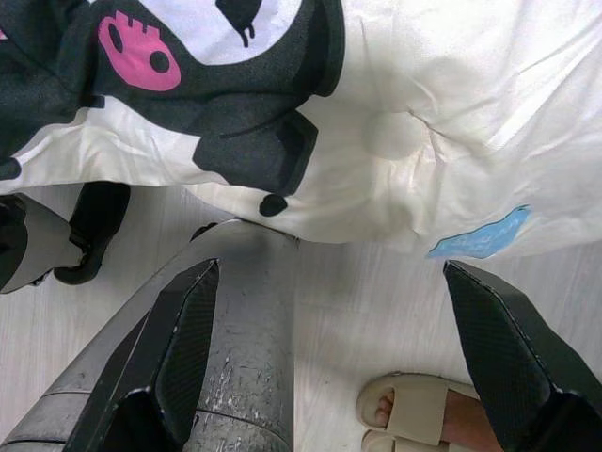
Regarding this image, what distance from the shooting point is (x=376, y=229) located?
10.84 inches

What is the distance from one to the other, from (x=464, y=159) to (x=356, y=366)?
592 mm

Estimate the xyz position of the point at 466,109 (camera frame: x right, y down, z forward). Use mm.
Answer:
(80, -57, 188)

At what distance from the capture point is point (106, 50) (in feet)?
0.583

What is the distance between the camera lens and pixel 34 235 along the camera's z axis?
1.355 feet

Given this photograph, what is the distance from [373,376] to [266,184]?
0.616 metres

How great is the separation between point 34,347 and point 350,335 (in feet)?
1.901

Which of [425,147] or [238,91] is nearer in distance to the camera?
[238,91]

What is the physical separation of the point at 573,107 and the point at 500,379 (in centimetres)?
17.1

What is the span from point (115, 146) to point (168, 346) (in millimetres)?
193

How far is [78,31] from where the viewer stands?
171 millimetres

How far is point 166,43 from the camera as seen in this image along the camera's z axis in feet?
0.540

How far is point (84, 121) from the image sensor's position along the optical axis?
8.68 inches

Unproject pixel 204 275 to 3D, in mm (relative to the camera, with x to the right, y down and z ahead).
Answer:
(-25, 12, 100)

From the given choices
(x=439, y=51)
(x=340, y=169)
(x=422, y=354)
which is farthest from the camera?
(x=422, y=354)

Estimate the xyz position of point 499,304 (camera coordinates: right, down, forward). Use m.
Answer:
(0.043, 0.017, 0.085)

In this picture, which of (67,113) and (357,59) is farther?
(67,113)

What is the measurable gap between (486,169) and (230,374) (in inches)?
7.09

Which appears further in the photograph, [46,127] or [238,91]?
[46,127]

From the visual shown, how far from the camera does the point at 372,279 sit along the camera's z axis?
687mm

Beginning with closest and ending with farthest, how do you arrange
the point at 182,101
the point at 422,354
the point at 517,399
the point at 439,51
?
the point at 517,399
the point at 439,51
the point at 182,101
the point at 422,354

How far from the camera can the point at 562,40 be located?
0.546 feet

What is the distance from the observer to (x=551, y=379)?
0.218 feet
